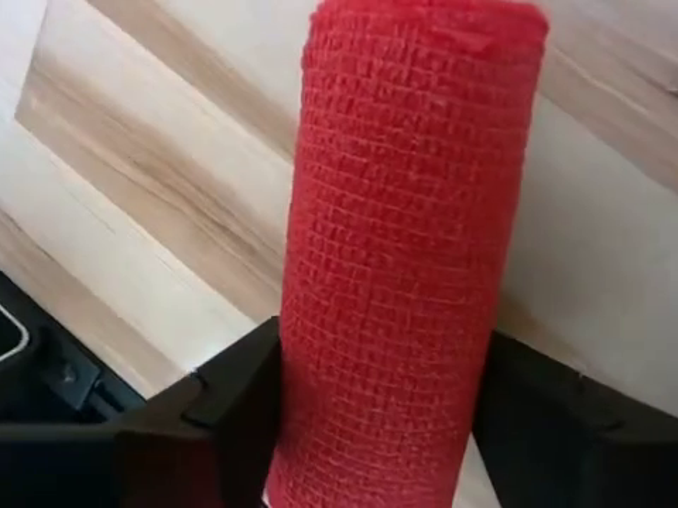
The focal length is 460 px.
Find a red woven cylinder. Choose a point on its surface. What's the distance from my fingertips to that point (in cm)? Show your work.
Where the fingertips would meet: at (372, 334), depth ≈ 10.9 cm
Red woven cylinder: at (399, 225), depth ≈ 7.0 cm
Forward = object depth - fingertip depth = 7.0 - 10.9 = -3.9 cm
Right of the fingertips ≈ 0.0 cm
Down from the fingertips ≈ -2.3 cm
Distance = √(forward² + right² + down²) = √((-3.9)² + 0.0² + (-2.3)²) = 4.5 cm
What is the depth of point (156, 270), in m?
0.130
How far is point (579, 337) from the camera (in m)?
0.098
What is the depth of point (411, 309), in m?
0.073
